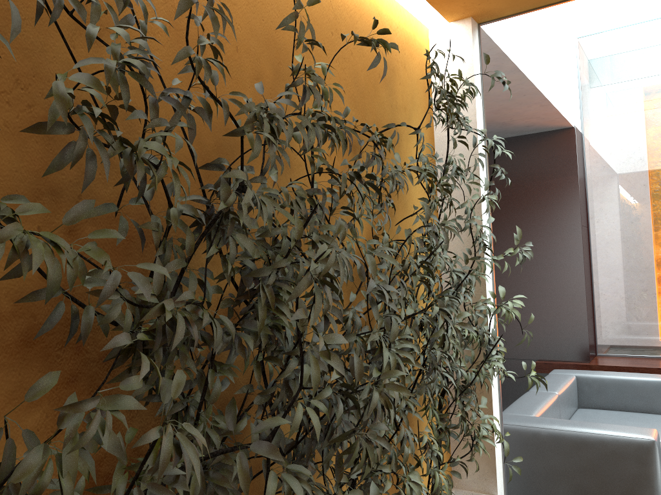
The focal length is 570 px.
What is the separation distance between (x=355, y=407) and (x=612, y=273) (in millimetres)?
5566

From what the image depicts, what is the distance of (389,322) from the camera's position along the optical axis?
1.80 metres

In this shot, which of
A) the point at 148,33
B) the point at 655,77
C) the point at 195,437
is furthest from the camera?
the point at 655,77

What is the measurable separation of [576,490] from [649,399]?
5.85 ft

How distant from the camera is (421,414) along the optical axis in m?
2.89

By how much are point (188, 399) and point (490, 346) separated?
181 centimetres

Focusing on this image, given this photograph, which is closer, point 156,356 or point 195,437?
point 195,437

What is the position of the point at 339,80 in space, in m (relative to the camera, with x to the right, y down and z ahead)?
(0.04, -0.70, 2.40)

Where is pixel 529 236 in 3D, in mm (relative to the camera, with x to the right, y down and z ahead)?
(2110, -120, 6064)

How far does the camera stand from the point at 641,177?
5.94 metres

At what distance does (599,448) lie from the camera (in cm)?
319

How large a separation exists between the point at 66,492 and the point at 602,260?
625 centimetres

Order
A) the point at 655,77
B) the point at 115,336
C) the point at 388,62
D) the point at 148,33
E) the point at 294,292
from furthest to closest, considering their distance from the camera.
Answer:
the point at 655,77 > the point at 388,62 > the point at 148,33 > the point at 294,292 > the point at 115,336

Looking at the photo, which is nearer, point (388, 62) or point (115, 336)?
point (115, 336)

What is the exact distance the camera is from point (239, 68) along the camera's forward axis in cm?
186

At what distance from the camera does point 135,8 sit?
4.97 ft

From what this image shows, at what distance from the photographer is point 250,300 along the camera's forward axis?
4.62 ft

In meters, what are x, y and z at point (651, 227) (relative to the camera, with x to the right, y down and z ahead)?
(3.30, -0.20, 5.88)

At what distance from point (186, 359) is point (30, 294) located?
36 centimetres

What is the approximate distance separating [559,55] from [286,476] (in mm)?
5275

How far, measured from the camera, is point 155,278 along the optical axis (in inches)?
43.1

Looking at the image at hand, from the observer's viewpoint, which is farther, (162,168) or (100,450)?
(100,450)

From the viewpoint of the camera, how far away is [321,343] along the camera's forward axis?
45.7 inches
